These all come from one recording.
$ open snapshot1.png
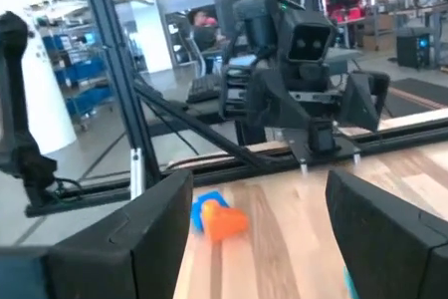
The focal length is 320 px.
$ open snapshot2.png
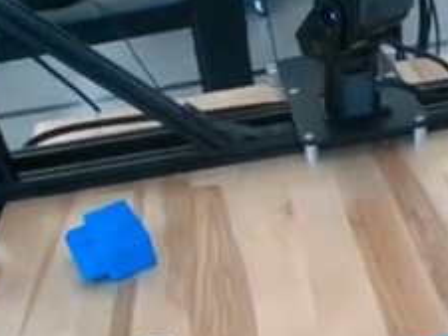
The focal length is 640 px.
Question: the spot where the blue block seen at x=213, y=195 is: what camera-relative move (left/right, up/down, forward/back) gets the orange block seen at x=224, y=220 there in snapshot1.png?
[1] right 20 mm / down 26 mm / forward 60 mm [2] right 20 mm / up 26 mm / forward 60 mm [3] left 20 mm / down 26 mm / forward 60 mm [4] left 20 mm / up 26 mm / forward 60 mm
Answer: 4

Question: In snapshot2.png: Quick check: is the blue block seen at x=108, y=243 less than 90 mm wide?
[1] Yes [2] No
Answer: 1

